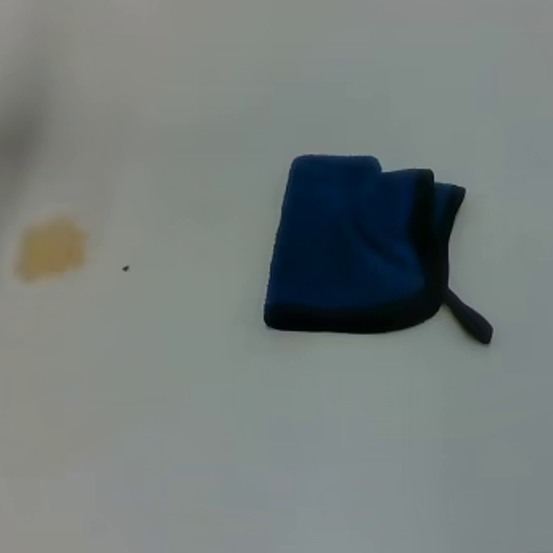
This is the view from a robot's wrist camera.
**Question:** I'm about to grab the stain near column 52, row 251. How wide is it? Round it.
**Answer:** That'd be about 5 cm.

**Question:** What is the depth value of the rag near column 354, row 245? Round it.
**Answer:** It's about 58 cm away.

